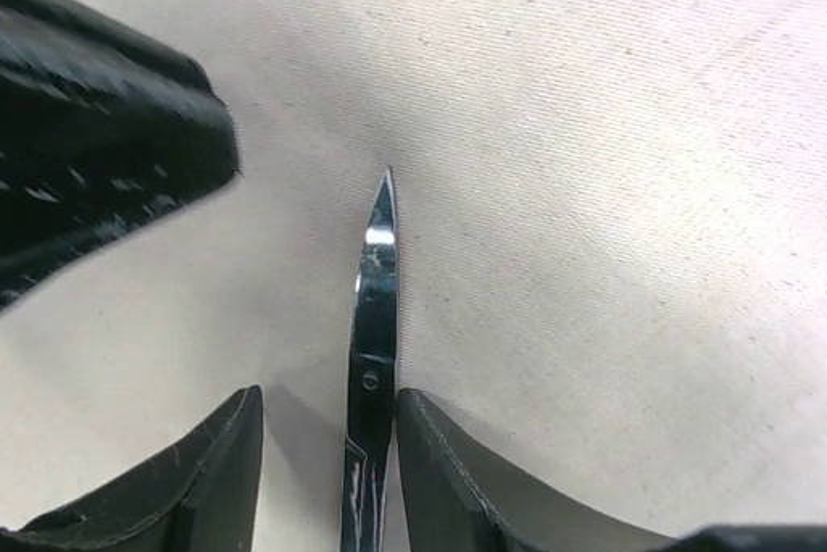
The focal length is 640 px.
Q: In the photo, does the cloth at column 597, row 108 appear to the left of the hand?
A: No
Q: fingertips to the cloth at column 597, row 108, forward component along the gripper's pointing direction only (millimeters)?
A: 31 mm
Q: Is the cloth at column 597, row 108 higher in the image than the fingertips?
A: Yes
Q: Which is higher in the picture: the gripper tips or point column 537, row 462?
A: The gripper tips
